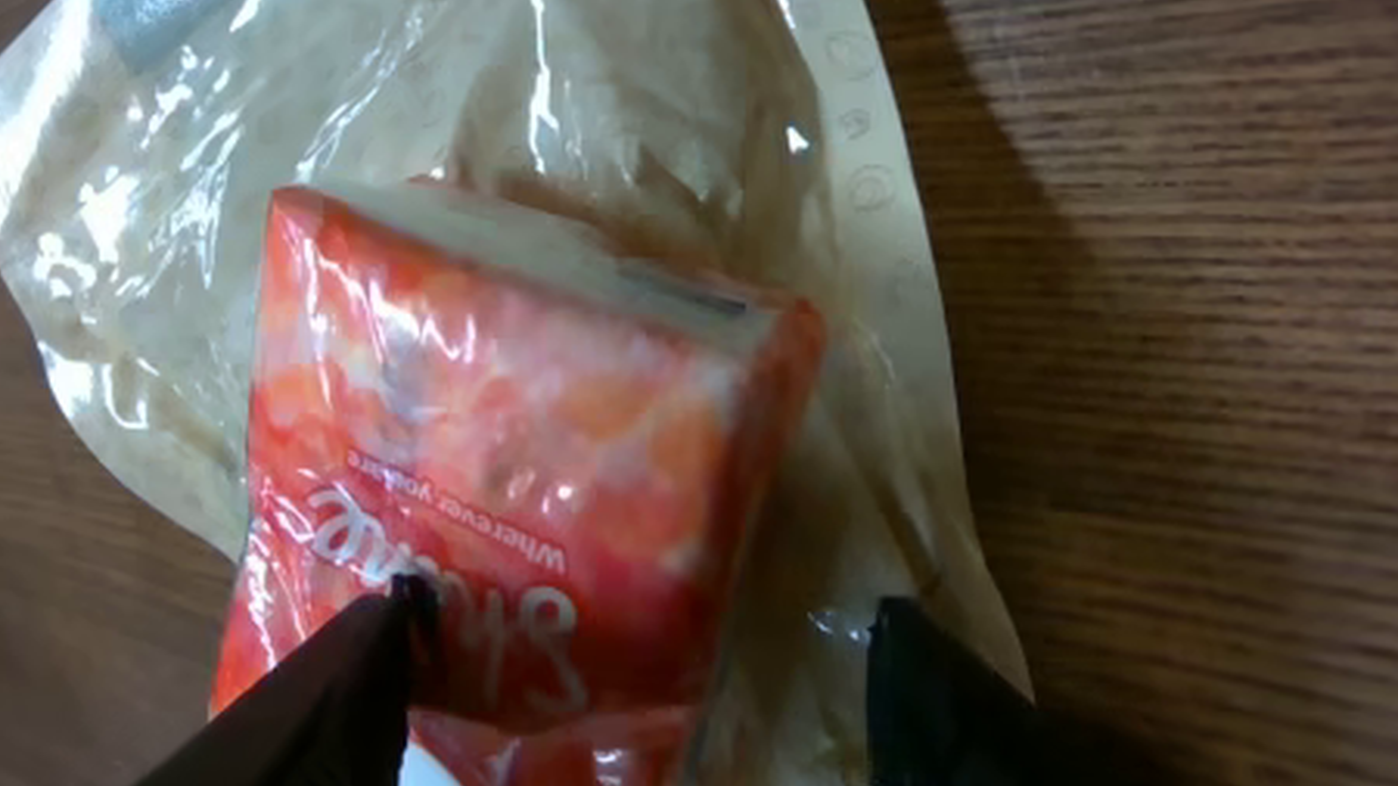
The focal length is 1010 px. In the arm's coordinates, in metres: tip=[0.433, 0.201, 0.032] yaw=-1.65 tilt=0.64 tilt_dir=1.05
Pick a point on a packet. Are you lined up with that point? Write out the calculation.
Packet: pixel (532, 396)
Going straight down, the gripper lands at: (634, 642)
Gap right in the image ≈ -0.010 m
Gap up in the image ≈ 0.023 m
Image right, in the arm's axes = (cos(yaw), sin(yaw)) = (cos(-1.65), sin(-1.65)) = (-0.079, -0.997)
Image up, in the arm's axes = (-sin(yaw), cos(yaw)) = (0.997, -0.079)
Move = gap right × image right + gap up × image up = -0.010 × (-0.079, -0.997) + 0.023 × (0.997, -0.079) = (0.024, 0.008) m
Goal = tip + move = (0.433, 0.201) + (0.024, 0.008) = (0.457, 0.209) m
Distance to move = √(0.024² + 0.008²) = 0.025 m
Lined up (within 0.02 m)? 0.025 ≥ 0.02, so no
